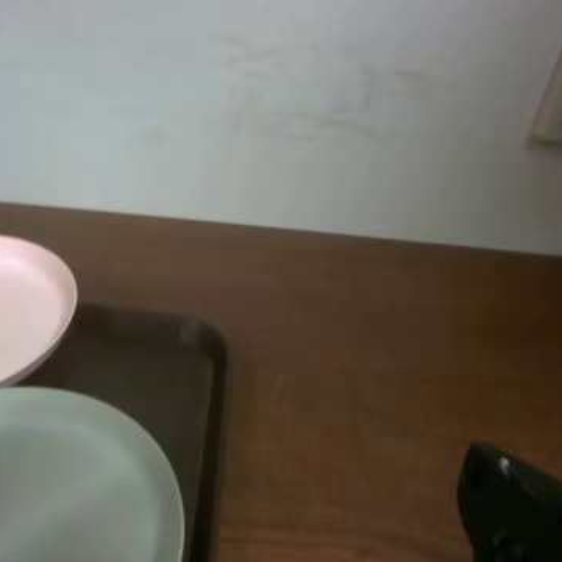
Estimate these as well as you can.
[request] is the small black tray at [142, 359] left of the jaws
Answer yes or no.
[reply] Yes.
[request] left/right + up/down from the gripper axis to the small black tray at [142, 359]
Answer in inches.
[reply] Left: 2.2 in, then down: 5.6 in.
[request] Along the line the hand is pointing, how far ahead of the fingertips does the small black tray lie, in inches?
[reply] 9.8 in.
